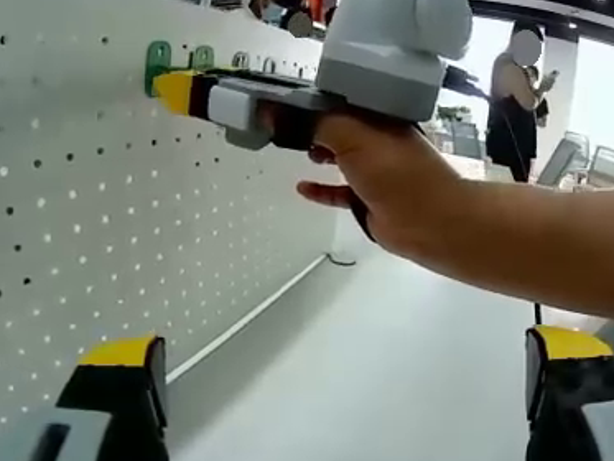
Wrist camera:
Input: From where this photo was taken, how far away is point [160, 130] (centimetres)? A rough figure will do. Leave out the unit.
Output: 26
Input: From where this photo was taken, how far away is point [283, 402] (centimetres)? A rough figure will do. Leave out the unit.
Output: 34
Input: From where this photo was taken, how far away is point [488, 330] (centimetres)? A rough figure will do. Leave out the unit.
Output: 46
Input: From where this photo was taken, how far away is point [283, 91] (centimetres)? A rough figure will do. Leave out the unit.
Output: 18
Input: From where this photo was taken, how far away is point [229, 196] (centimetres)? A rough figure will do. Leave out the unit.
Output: 37
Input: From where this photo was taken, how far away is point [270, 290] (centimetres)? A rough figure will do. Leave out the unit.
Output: 51
